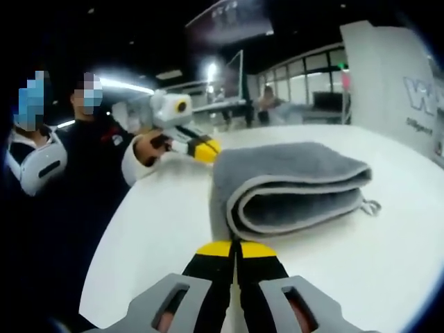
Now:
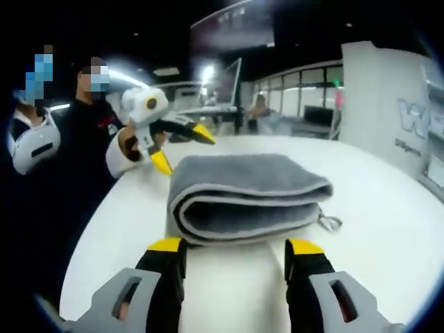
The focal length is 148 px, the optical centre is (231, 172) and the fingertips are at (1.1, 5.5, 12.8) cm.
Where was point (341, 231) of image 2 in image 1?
[381, 214]
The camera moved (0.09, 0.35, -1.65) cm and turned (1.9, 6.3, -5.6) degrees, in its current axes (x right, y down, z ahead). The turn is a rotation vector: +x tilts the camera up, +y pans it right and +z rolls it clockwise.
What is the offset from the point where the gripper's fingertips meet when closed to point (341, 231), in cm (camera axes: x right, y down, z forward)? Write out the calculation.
Same point in image 1: (381, 214)
Lens distortion: too large to triangulate
Depth ≈ 14.7 cm
Right of the camera ≈ 15.0 cm
Down from the camera ≈ 8.0 cm
Offset = (right, down, depth) - fingertips = (15.0, 8.0, 14.7) - (1.1, 5.5, 12.8) = (13.9, 2.5, 1.9) cm
Would the fingertips close on that exact spot? no
